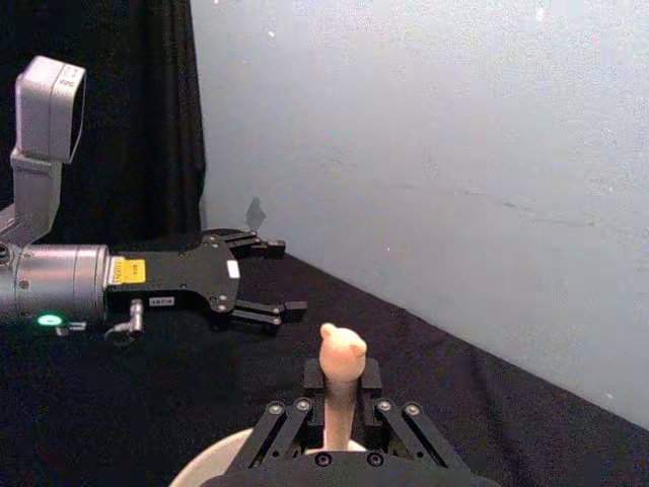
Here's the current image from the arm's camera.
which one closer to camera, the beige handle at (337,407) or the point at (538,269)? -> the beige handle at (337,407)
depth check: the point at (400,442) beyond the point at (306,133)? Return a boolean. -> false
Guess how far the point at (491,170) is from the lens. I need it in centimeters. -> ~43.6 cm
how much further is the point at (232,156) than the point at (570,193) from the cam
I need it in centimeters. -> ~44.4 cm
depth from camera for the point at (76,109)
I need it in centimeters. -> ~20.7 cm
